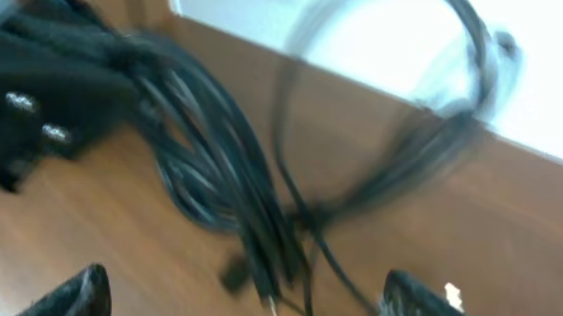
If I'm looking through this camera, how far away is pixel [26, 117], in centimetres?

approx. 16.8cm

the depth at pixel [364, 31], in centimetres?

approx. 72.2cm

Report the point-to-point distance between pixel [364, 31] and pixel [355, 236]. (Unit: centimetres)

approx. 37.3cm

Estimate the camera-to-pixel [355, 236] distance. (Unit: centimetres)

approx. 54.0cm

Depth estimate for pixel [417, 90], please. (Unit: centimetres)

approx. 72.1cm

